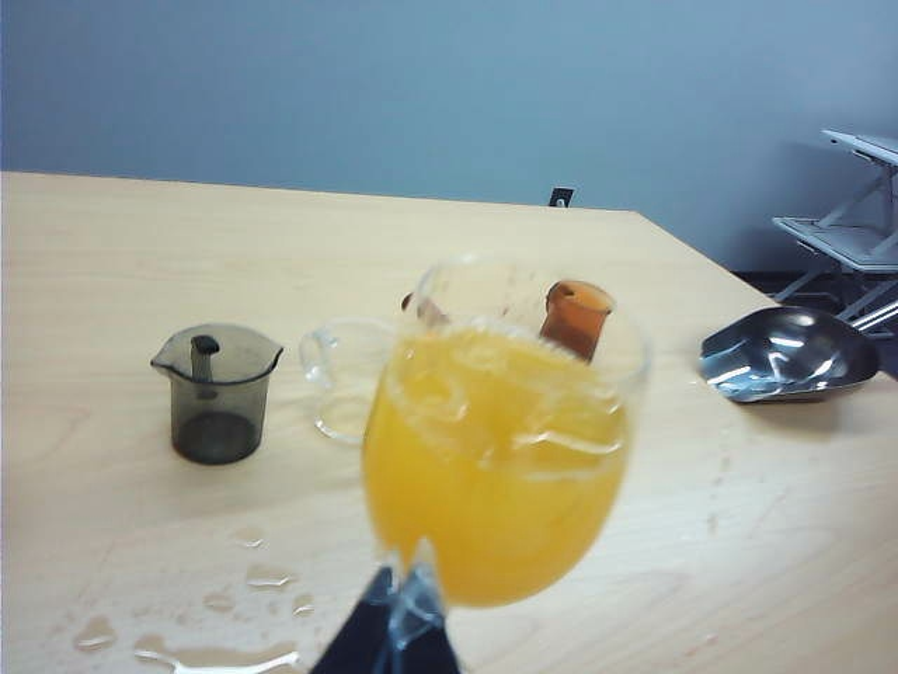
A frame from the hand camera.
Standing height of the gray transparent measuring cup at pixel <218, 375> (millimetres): 62
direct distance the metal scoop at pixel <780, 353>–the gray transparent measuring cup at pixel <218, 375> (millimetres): 526
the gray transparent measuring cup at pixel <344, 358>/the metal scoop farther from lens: metal scoop
